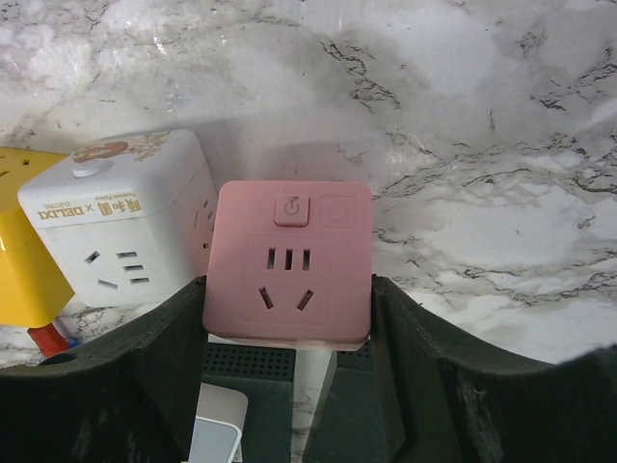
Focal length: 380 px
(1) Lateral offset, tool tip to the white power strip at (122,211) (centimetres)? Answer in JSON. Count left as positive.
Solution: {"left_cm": 6.1}
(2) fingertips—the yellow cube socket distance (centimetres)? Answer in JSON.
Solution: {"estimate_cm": 11.1}
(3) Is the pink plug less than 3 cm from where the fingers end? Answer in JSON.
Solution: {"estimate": true}
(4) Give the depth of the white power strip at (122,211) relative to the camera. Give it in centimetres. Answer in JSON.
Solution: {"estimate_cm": 13.3}
